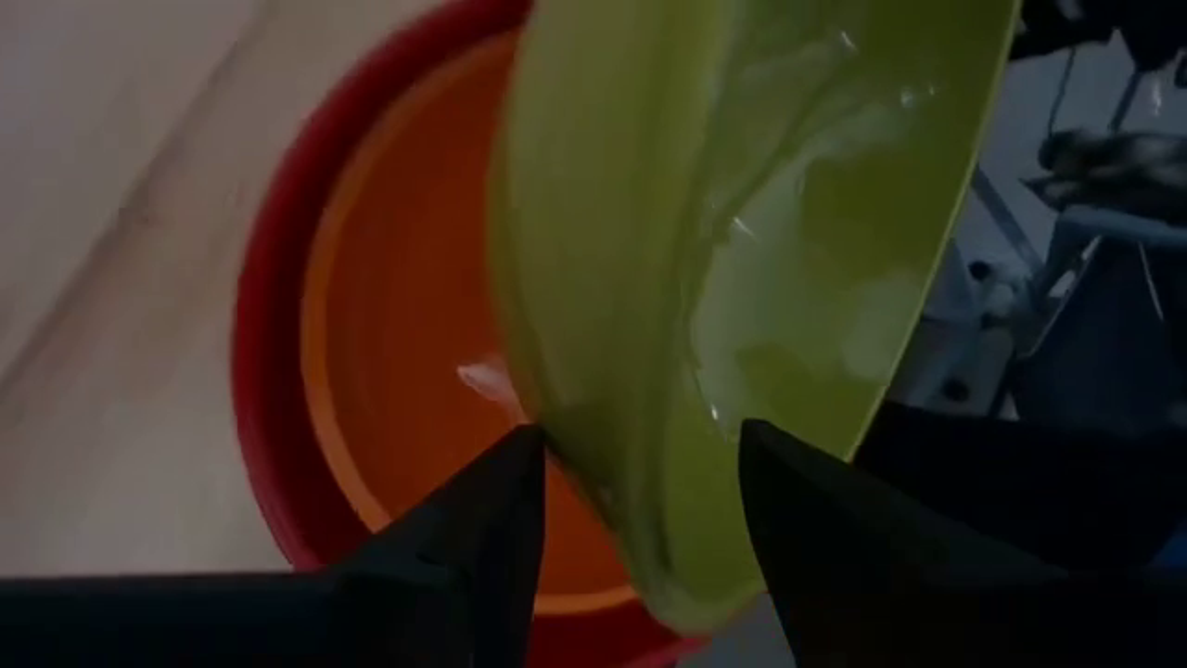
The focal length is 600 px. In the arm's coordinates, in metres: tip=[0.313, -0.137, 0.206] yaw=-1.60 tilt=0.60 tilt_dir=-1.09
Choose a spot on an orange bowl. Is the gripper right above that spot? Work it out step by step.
Orange bowl: at (421, 268)
Where the gripper would land: (395, 354)
Error right in the picture ≈ -0.005 m, after correcting for the viewing angle (in raw pixels, the point is right of the landing spot)
Error up in the picture ≈ 0.038 m
Picture right, in the arm's axes = (cos(yaw), sin(yaw)) = (cos(-1.60), sin(-1.60)) = (-0.029, -1.000)
Picture up, in the arm's axes = (-sin(yaw), cos(yaw)) = (1.000, -0.029)
Move = error right × picture right + error up × picture up = -0.005 × (-0.029, -1.000) + 0.038 × (1.000, -0.029) = (0.038, 0.004) m
Target = tip + move = (0.313, -0.137) + (0.038, 0.004) = (0.351, -0.133) m
Distance to move = √(0.038² + 0.004²) = 0.038 m
Lined up (within 0.02 m)? 0.038 ≥ 0.02, so no
